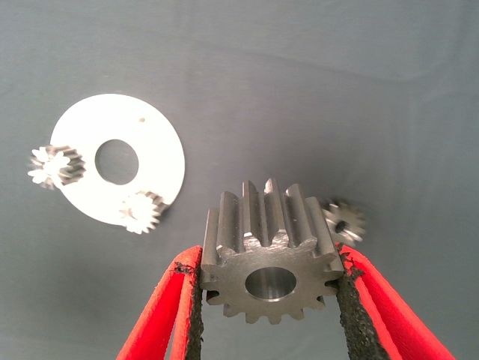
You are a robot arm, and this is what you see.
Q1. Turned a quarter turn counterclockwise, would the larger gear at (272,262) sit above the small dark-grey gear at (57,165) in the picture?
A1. Yes.

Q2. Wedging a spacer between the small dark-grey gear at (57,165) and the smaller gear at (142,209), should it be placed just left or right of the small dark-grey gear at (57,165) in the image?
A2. Right.

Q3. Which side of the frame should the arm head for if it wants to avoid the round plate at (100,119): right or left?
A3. Right.

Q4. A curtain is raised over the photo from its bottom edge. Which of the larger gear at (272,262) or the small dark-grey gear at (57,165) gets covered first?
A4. The larger gear.

